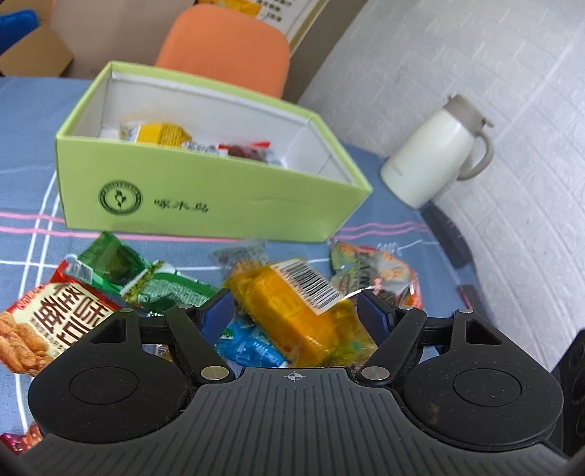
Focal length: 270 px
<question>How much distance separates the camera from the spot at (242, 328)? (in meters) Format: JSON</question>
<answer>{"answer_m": 0.192}</answer>
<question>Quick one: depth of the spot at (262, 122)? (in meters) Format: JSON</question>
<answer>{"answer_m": 0.343}</answer>
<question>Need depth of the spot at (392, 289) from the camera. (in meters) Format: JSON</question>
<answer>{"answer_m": 0.254}</answer>
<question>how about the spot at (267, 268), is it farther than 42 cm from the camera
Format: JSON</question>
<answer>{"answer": false}</answer>
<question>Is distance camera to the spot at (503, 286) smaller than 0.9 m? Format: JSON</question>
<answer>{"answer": true}</answer>
